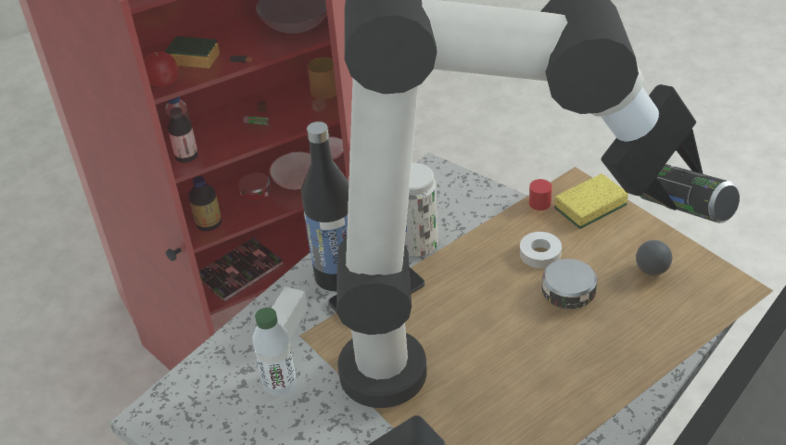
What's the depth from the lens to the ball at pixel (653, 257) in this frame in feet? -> 5.3 ft
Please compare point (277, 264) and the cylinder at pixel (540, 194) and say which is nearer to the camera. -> the cylinder at pixel (540, 194)
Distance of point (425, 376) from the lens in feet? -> 5.0 ft
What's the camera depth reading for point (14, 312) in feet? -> 9.4 ft
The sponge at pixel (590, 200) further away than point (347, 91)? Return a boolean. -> false
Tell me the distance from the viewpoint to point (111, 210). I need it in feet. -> 7.7 ft
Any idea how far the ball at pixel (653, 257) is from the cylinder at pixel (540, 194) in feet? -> 0.8 ft
